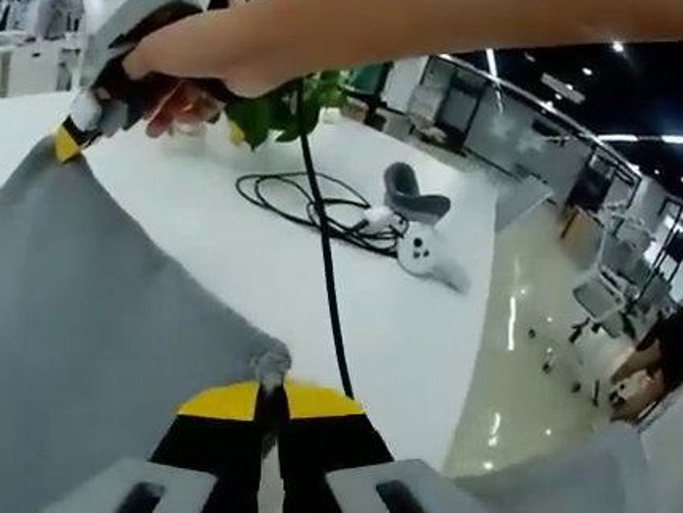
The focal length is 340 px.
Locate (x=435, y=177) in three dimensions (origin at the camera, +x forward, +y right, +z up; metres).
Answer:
(1.218, 0.360, 0.287)

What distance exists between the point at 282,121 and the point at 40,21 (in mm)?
3220

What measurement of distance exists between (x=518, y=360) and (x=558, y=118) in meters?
5.01

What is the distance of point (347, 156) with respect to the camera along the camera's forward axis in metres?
0.97

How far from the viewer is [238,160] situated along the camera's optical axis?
65.2 centimetres

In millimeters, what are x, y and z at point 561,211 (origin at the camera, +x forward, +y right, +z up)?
(5436, 4255, 747)

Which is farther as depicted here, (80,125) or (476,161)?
(476,161)

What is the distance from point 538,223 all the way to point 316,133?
5.17m

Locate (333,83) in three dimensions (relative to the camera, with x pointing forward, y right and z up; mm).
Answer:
(607, -7, 338)

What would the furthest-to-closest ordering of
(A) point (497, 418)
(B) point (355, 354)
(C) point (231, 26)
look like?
(A) point (497, 418) > (B) point (355, 354) > (C) point (231, 26)

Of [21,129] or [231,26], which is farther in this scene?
[21,129]

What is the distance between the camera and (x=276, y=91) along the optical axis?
513 mm

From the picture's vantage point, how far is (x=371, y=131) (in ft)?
5.20

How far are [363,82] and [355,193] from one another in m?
1.15

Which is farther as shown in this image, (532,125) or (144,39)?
(532,125)

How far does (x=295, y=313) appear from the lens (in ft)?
1.17

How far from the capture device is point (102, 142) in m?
0.50

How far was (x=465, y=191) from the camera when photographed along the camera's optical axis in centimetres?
123.7

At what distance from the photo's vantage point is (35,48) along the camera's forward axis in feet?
4.06

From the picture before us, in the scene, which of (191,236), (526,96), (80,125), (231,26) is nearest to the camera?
(231,26)

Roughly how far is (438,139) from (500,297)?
4431 mm

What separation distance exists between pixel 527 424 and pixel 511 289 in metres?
1.44

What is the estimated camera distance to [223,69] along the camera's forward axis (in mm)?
163
